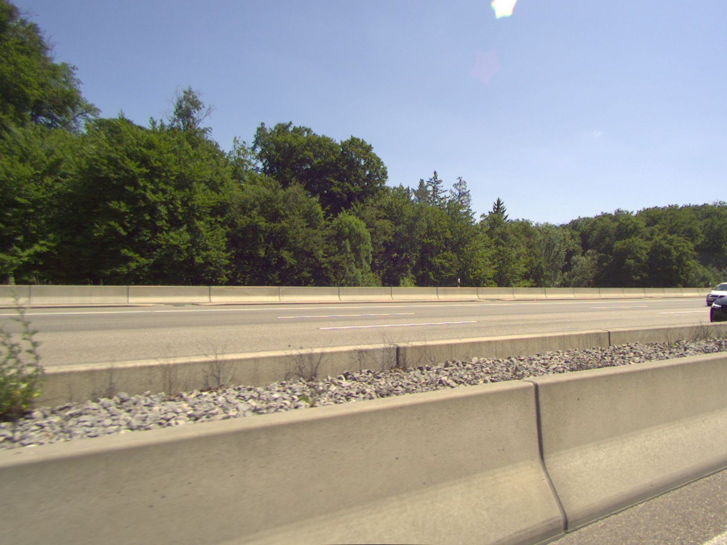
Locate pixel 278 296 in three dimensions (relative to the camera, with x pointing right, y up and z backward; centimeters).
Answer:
(-445, -124, -2384)

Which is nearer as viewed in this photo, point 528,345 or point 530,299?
point 528,345

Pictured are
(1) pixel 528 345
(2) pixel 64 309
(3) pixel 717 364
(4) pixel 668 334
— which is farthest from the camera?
(2) pixel 64 309

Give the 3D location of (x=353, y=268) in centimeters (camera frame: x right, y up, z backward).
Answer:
(-89, 36, -4318)

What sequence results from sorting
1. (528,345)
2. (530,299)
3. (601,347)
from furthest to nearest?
(530,299) → (601,347) → (528,345)

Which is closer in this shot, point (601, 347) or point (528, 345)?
point (528, 345)

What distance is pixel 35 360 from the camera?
7.40 meters

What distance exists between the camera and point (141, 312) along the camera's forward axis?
624 inches

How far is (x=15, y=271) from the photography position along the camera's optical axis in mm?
36257

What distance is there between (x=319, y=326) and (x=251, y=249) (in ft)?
91.5

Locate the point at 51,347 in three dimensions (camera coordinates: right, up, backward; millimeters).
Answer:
(-5873, -1359, -8656)

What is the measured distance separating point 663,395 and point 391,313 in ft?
44.8

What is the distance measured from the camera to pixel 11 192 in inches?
1356

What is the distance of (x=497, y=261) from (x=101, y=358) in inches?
2749

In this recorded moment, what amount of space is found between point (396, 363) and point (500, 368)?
102 cm

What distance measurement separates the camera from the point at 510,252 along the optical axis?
70130mm

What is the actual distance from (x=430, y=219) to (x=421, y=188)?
29.2 ft

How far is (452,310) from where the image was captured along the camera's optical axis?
18803 mm

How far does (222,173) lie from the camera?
133 feet

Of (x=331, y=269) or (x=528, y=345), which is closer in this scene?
(x=528, y=345)

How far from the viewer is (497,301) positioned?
25.5 m

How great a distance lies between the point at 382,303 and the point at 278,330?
458 inches

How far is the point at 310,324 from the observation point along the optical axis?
12874mm
